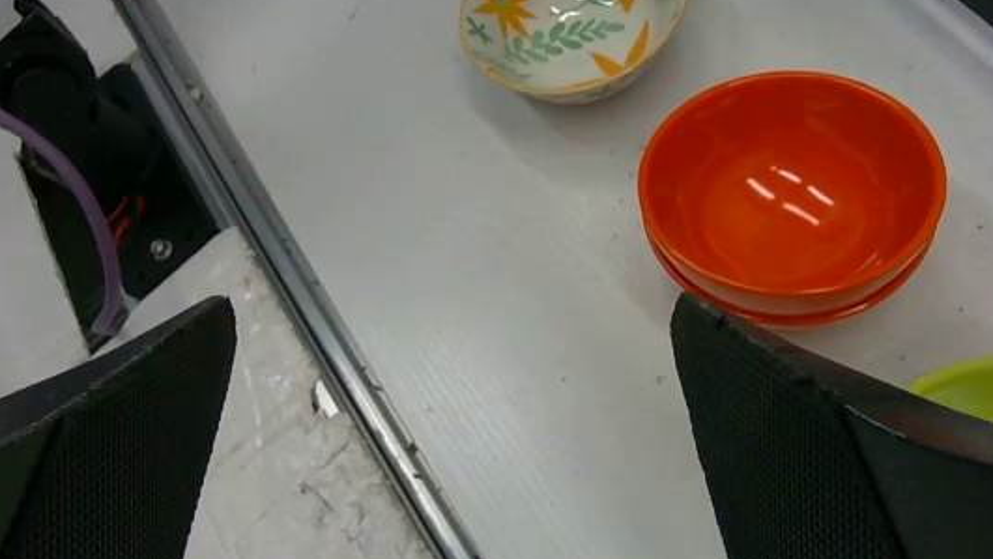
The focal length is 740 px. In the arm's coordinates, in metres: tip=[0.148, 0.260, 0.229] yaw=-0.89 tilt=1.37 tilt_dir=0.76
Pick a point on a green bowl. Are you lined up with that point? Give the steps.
Green bowl: pixel (988, 393)
Spot straight below the gripper: (629, 453)
Error right in the picture ≈ 0.129 m
Error up in the picture ≈ 0.005 m
Picture right, in the arm's axes = (cos(yaw), sin(yaw)) = (cos(-0.89), sin(-0.89)) = (0.629, -0.777)
Picture up, in the arm's axes = (-sin(yaw), cos(yaw)) = (0.777, 0.629)
Move = error right × picture right + error up × picture up = 0.129 × (0.629, -0.777) + 0.005 × (0.777, 0.629) = (0.085, -0.097) m
New position = tip + move = (0.148, 0.260) + (0.085, -0.097) = (0.233, 0.163) m
Length of the move = √(0.085² + (-0.097)²) = 0.129 m
Lined up (within 0.02 m)? 0.129 ≥ 0.02, so no
